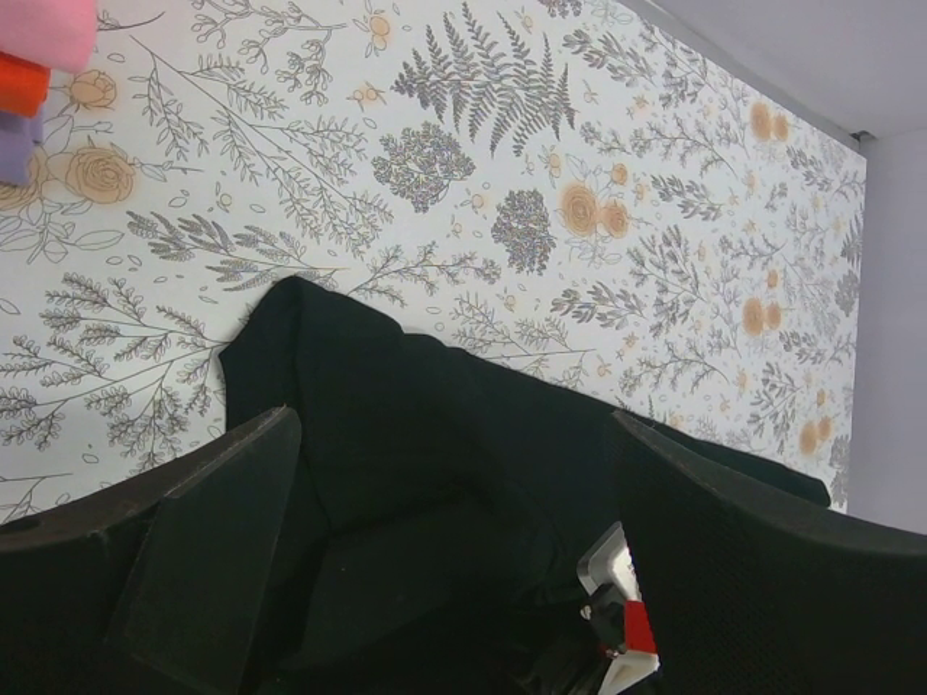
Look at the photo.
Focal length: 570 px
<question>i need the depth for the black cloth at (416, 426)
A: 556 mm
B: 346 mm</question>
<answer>B</answer>
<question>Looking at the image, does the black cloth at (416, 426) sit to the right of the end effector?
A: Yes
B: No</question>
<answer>B</answer>
